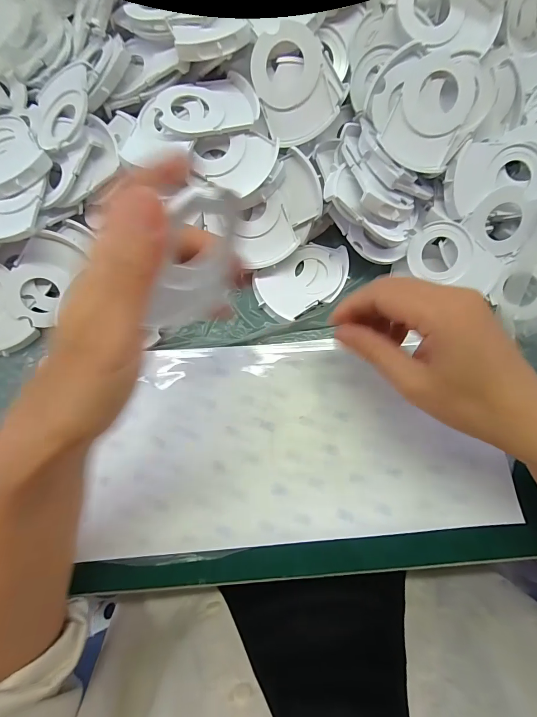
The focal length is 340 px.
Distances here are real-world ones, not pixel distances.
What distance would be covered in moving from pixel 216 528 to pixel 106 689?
131mm

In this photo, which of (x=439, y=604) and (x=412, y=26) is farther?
(x=439, y=604)

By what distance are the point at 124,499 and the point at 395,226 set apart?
0.993 feet

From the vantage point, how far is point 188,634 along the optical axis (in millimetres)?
272

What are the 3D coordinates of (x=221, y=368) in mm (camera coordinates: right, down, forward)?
(-39, 8, 278)

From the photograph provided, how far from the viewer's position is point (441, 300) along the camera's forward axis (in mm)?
171

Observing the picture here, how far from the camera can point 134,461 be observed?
26.0 cm

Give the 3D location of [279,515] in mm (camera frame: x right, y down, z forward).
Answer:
(8, 115, 248)

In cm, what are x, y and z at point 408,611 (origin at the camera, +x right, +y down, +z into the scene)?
(12.9, 23.4, 31.2)

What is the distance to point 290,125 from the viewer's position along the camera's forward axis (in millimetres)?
279

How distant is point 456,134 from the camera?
264mm

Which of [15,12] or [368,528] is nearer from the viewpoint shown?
[368,528]

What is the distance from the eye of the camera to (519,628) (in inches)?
10.61

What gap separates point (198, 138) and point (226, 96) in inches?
1.89

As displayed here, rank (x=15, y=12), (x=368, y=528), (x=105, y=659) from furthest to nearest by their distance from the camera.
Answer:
(x=15, y=12) > (x=105, y=659) > (x=368, y=528)

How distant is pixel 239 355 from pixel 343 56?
0.262 m

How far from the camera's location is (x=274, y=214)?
0.289 meters

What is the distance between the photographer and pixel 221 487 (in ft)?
0.837

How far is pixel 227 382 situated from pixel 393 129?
0.784ft

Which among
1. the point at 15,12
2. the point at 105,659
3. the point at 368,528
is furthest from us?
the point at 15,12

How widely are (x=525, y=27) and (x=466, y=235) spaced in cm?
17.3

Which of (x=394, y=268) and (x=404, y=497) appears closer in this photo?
(x=404, y=497)

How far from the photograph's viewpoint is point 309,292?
29.8 cm
